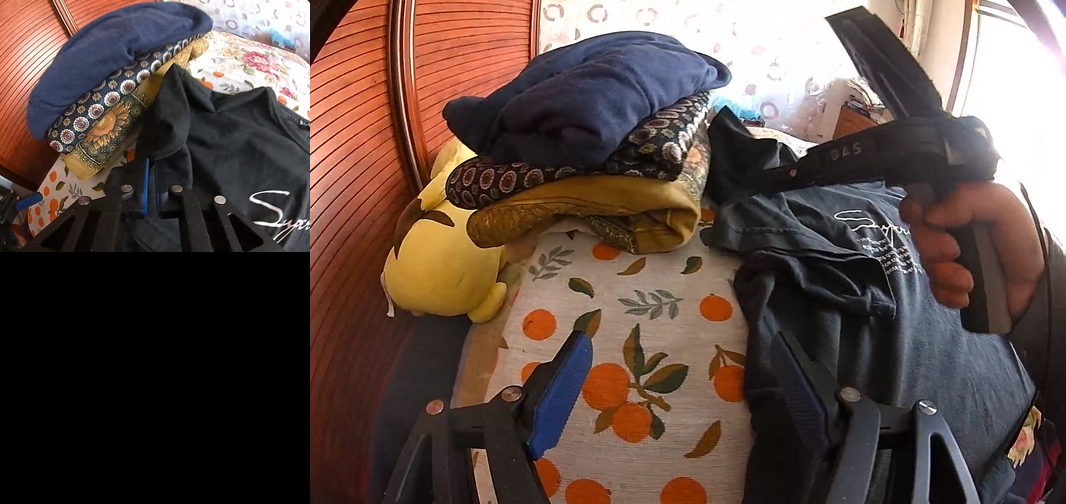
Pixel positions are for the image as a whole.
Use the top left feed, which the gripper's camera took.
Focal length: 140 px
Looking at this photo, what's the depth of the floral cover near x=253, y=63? 633 mm.
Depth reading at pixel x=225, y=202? 58 mm.
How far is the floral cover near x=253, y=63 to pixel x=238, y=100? 691 mm.
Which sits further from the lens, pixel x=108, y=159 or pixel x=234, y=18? Pixel x=234, y=18.
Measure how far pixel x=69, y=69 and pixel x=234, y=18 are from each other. 1867 mm.
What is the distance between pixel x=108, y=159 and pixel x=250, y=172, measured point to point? 217 mm.
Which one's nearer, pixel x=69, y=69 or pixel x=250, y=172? Pixel x=69, y=69.
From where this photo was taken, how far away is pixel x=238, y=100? 221 mm.
